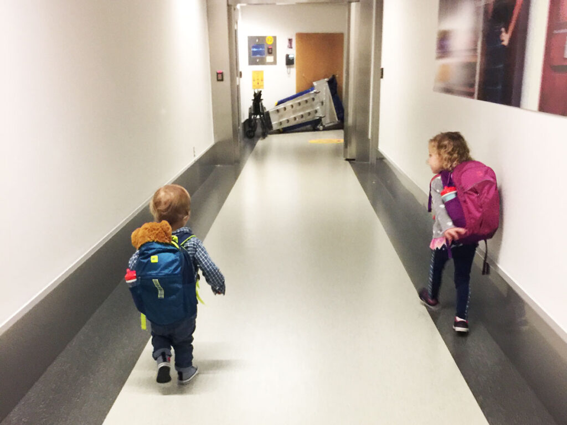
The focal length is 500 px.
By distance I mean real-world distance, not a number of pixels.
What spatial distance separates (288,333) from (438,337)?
0.74 metres

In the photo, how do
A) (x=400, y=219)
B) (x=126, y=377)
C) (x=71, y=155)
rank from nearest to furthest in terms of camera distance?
(x=126, y=377) → (x=71, y=155) → (x=400, y=219)

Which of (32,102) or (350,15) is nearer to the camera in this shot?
(32,102)

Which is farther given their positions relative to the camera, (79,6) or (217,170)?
(217,170)

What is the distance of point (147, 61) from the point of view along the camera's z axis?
13.5 feet

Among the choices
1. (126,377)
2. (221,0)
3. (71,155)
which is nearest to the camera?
(126,377)

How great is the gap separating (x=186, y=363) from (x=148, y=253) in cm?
55

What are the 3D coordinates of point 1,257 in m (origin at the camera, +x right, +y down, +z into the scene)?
(-1.10, 0.17, 1.95)

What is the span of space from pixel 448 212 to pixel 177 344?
137cm

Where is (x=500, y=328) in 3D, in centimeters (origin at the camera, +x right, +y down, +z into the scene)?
(101, 55, 234)

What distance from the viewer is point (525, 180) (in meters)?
2.18

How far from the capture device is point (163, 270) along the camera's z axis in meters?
1.89

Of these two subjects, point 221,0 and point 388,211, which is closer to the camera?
point 388,211

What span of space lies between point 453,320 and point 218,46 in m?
5.31

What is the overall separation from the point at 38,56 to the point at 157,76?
86.4 inches

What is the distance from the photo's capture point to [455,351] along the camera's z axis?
2332 mm

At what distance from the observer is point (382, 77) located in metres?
6.51

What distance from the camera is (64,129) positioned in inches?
99.4

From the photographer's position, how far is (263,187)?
18.9 feet

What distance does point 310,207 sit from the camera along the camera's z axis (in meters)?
4.88

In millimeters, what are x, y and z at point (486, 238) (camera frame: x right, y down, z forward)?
(956, 124, 2354)

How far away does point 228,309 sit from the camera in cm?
280

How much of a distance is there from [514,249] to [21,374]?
2.19 meters
